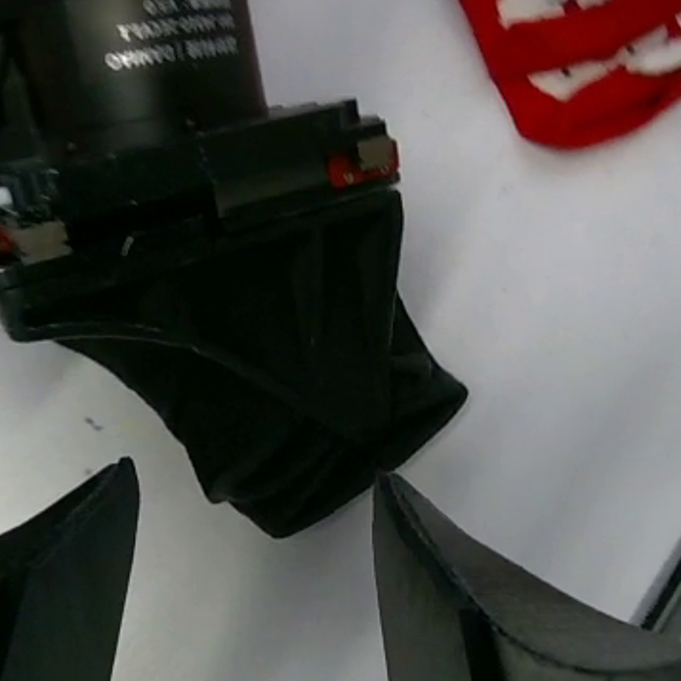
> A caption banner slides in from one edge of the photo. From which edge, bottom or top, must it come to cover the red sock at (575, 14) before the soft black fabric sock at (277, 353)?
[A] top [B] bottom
[A] top
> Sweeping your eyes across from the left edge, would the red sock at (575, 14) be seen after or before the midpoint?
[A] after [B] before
[A] after
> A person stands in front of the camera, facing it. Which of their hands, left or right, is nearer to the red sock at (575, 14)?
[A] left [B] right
[A] left
